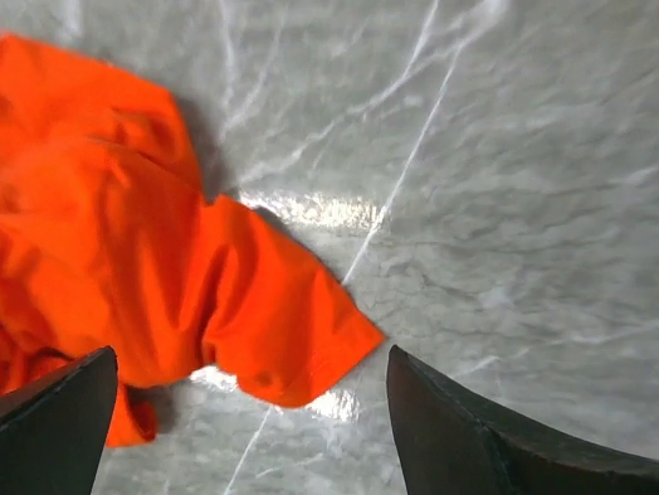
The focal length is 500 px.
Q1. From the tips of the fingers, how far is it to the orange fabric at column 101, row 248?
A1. I estimate 12.6 centimeters.

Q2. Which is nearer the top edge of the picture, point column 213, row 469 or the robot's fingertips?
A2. The robot's fingertips are nearer the top of the picture than point column 213, row 469.

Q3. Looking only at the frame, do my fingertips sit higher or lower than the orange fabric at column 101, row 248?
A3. The fingertips are lower in the frame.

